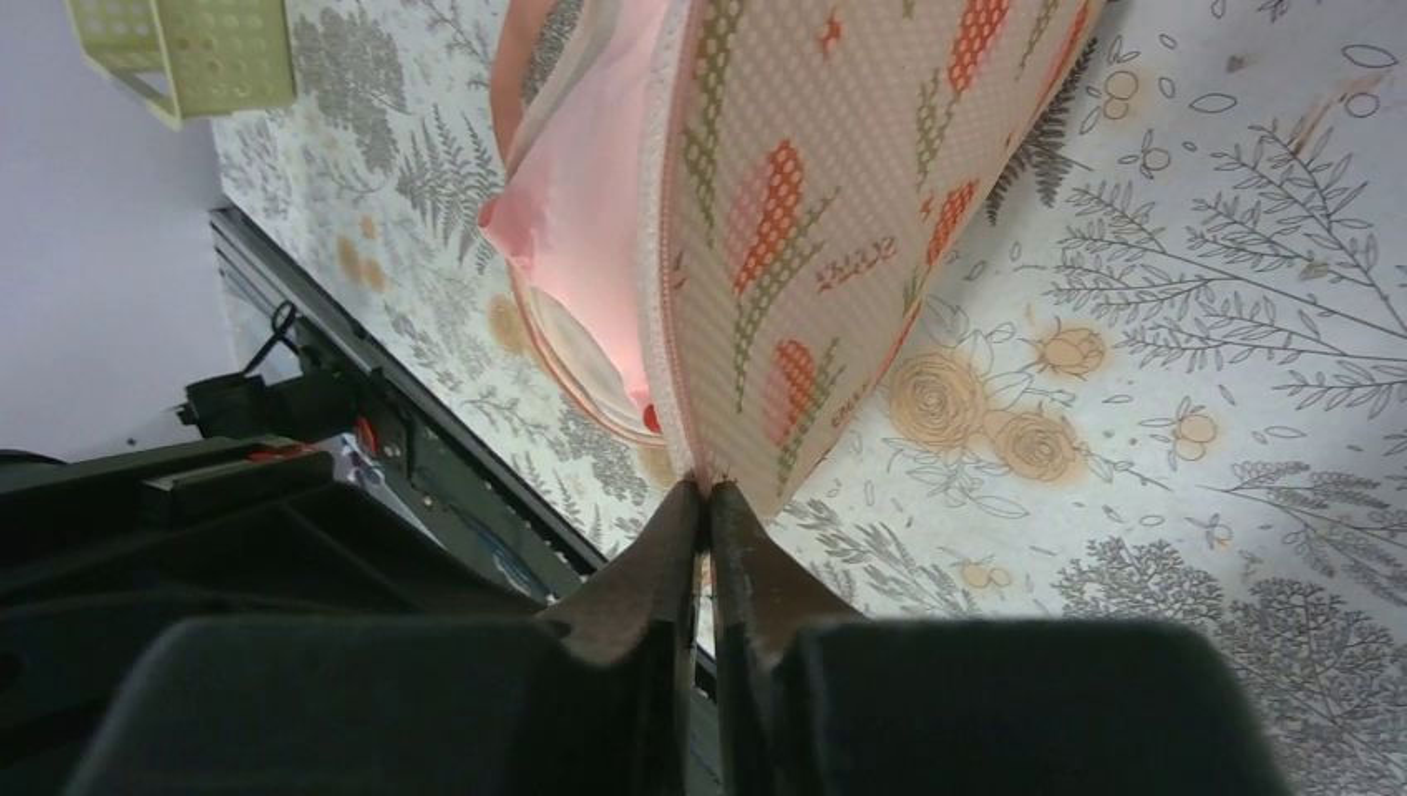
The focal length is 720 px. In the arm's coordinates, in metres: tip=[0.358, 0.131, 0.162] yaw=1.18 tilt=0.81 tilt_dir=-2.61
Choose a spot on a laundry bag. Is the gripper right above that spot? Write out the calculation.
Laundry bag: at (754, 148)
Spot straight below the gripper: (775, 451)
Offset right in the picture ≈ 0.006 m (measured parallel to the ground, though from here the point appears left of the landing spot)
Offset up in the picture ≈ 0.067 m
Picture right, in the arm's axes = (cos(yaw), sin(yaw)) = (cos(1.18), sin(1.18)) = (0.381, 0.925)
Picture up, in the arm's axes = (-sin(yaw), cos(yaw)) = (-0.925, 0.381)
Move = offset right * picture right + offset up * picture up = 0.006 * (0.381, 0.925) + 0.067 * (-0.925, 0.381) = (-0.060, 0.031) m
Goal = tip + move = (0.358, 0.131) + (-0.060, 0.031) = (0.298, 0.162) m
Length of the move = sqrt((-0.060)^2 + 0.031^2) = 0.068 m
Lined up (within 0.02 m)? 0.068 >= 0.02, so no
